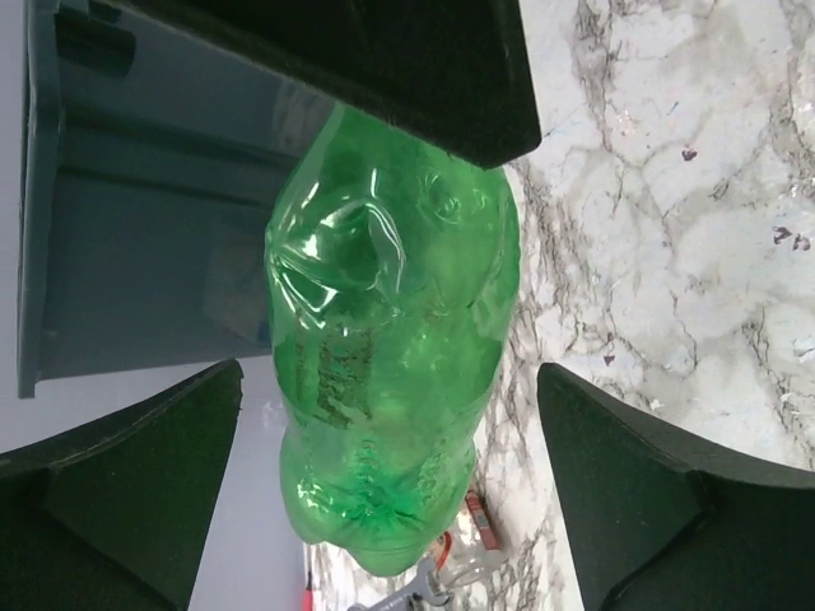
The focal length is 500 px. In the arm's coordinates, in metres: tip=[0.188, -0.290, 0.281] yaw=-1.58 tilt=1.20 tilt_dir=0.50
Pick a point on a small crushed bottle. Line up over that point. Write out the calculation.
Small crushed bottle: pixel (467, 553)
Going straight down, the gripper lands at: (731, 360)
Offset right in the image: about -0.225 m
Offset up in the image: about -0.184 m
Image right, in the arm's axes = (cos(yaw), sin(yaw)) = (cos(-1.58), sin(-1.58)) = (-0.009, -1.000)
Image up, in the arm's axes = (-sin(yaw), cos(yaw)) = (1.000, -0.009)
Move = offset right * image right + offset up * image up = -0.225 * (-0.009, -1.000) + (-0.184) * (1.000, -0.009) = (-0.182, 0.227) m
Target = tip + move = (0.188, -0.290) + (-0.182, 0.227) = (0.006, -0.063) m
Distance to move = sqrt((-0.182)^2 + 0.227^2) = 0.291 m
Lined up before the move (within 0.02 m)? 0.291 >= 0.02, so no
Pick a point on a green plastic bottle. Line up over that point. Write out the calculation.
Green plastic bottle: pixel (391, 236)
Going straight down, the gripper lands at: (731, 360)
Offset right in the image: about 0.049 m (measured parallel to the ground, though from here the point appears left of the landing spot)
Offset up in the image: about 0.028 m
Image right, in the arm's axes = (cos(yaw), sin(yaw)) = (cos(-1.58), sin(-1.58)) = (-0.009, -1.000)
Image up, in the arm's axes = (-sin(yaw), cos(yaw)) = (1.000, -0.009)
Move = offset right * image right + offset up * image up = 0.049 * (-0.009, -1.000) + 0.028 * (1.000, -0.009) = (0.028, -0.049) m
Target = tip + move = (0.188, -0.290) + (0.028, -0.049) = (0.216, -0.339) m
Distance to move = sqrt(0.028^2 + (-0.049)^2) = 0.056 m
Lined up before the move (within 0.02 m)? 0.056 >= 0.02, so no
